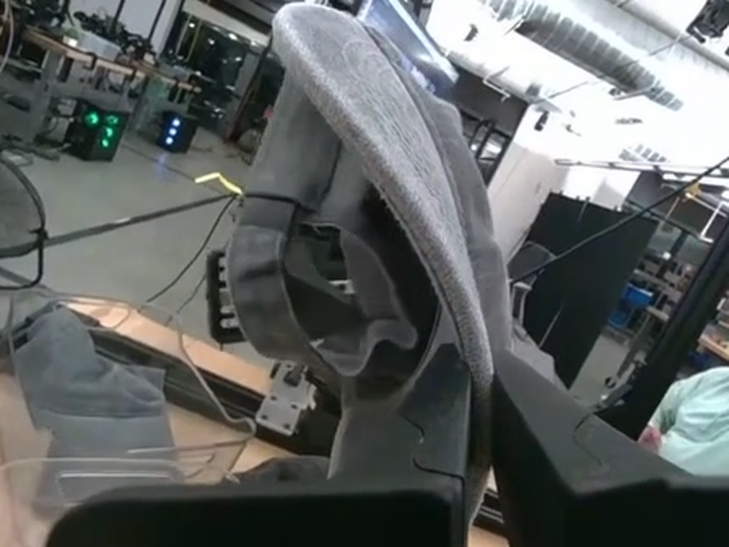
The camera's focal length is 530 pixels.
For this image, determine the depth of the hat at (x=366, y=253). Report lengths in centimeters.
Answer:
Looks like 11.1 cm.
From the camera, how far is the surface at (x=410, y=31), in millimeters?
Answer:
The surface at (x=410, y=31) sits about 1137 mm away.
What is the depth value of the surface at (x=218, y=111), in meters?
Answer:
It's about 5.398 m away.
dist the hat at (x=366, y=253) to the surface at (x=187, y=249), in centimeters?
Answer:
Somewhere around 378.6 cm.
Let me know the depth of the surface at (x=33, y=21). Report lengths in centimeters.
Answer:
Somewhere near 401.7 cm.
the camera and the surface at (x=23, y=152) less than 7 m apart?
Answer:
Yes
